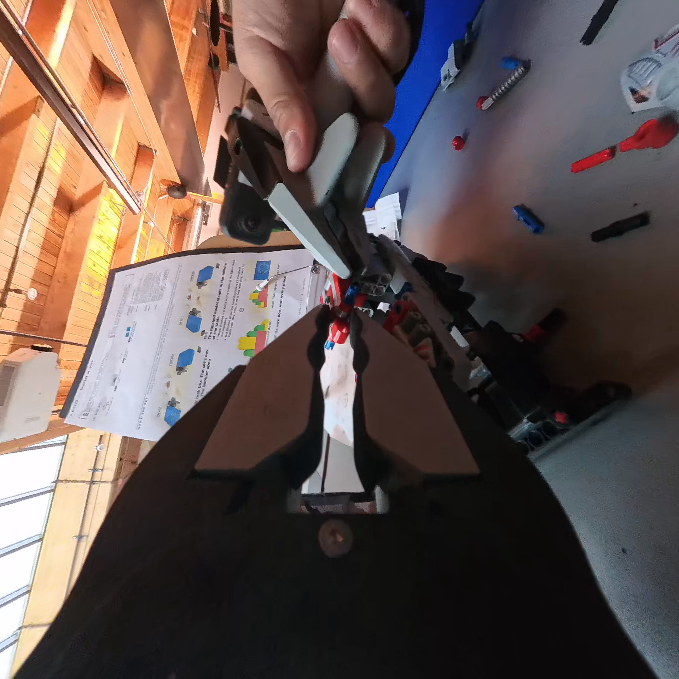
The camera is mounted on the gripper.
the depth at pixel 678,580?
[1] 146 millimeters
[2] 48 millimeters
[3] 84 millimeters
3
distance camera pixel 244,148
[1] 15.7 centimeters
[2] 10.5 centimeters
1
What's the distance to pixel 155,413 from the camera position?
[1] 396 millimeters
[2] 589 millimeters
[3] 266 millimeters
1
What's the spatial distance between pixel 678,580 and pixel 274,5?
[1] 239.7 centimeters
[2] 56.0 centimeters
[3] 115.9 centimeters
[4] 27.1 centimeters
4
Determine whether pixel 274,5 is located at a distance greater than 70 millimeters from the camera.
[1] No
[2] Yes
2
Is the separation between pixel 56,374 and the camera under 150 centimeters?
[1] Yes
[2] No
2
